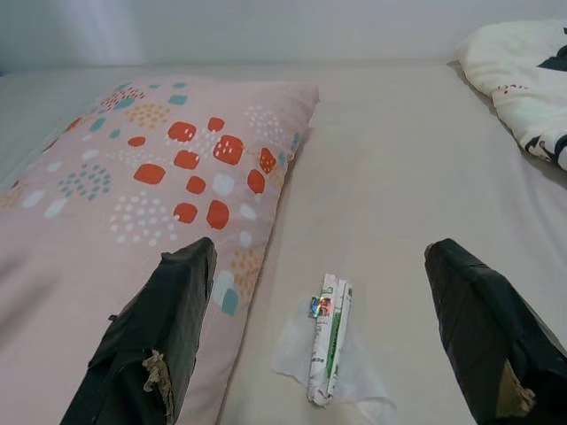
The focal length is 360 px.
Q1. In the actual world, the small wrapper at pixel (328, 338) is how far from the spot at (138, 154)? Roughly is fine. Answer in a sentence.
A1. The real-world distance between the small wrapper at pixel (328, 338) and the spot at (138, 154) is approximately 285 millimeters.

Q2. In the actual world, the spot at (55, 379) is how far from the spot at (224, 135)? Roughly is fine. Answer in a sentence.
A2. The real-world distance between the spot at (55, 379) and the spot at (224, 135) is approximately 296 millimeters.

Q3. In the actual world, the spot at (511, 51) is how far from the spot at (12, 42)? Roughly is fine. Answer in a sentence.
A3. The real-world distance between the spot at (511, 51) and the spot at (12, 42) is approximately 1189 millimeters.

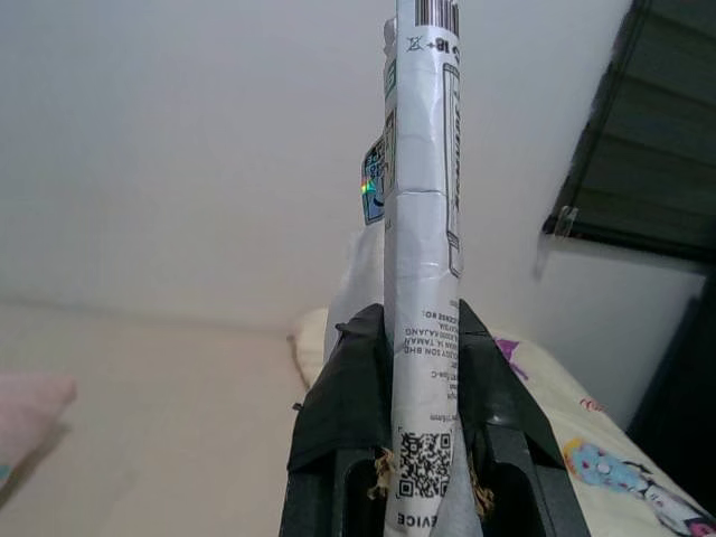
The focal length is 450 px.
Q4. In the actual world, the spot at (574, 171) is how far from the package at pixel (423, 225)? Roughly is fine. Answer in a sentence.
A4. The real-world distance between the spot at (574, 171) and the package at pixel (423, 225) is approximately 1070 millimeters.

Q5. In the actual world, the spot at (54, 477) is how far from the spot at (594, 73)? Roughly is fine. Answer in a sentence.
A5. The real-world distance between the spot at (54, 477) and the spot at (594, 73) is approximately 1147 millimeters.

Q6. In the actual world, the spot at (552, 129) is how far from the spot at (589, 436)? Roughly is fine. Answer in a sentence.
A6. The real-world distance between the spot at (552, 129) and the spot at (589, 436) is approximately 621 millimeters.

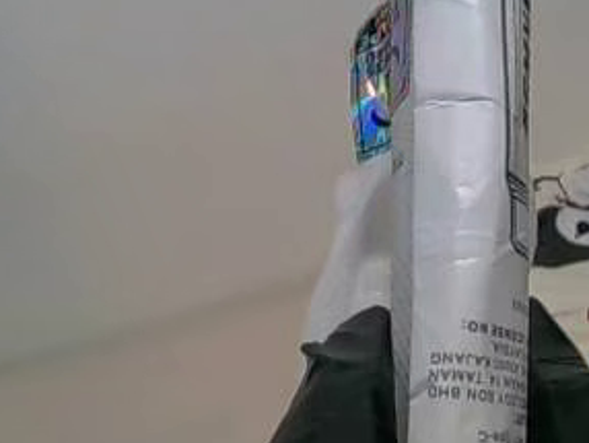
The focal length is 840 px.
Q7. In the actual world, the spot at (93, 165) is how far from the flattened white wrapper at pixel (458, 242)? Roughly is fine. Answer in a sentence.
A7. The real-world distance between the spot at (93, 165) and the flattened white wrapper at pixel (458, 242) is approximately 877 millimeters.

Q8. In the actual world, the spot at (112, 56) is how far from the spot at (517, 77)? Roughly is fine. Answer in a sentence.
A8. The real-world distance between the spot at (112, 56) and the spot at (517, 77) is approximately 845 millimeters.

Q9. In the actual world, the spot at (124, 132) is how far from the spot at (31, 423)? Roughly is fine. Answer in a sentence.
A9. The real-world distance between the spot at (124, 132) and the spot at (31, 423) is approximately 316 millimeters.

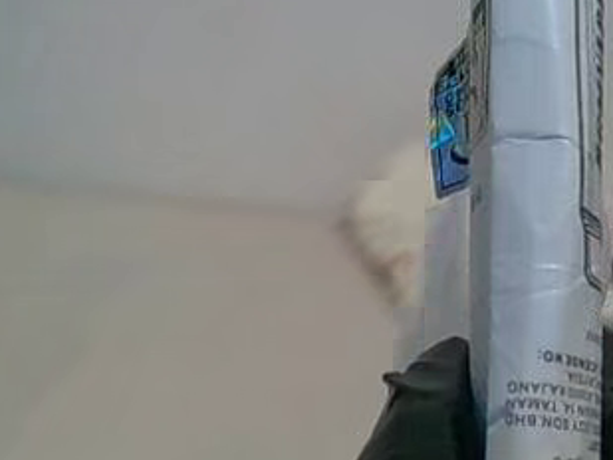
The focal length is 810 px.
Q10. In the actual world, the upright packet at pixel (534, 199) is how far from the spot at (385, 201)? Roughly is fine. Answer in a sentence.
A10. The real-world distance between the upright packet at pixel (534, 199) and the spot at (385, 201) is approximately 791 millimeters.

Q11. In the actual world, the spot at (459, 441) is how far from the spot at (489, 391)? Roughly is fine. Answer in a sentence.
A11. The real-world distance between the spot at (459, 441) and the spot at (489, 391) is approximately 6 millimeters.

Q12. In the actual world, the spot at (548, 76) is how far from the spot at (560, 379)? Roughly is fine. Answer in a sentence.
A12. The real-world distance between the spot at (548, 76) and the spot at (560, 379) is approximately 33 millimeters.

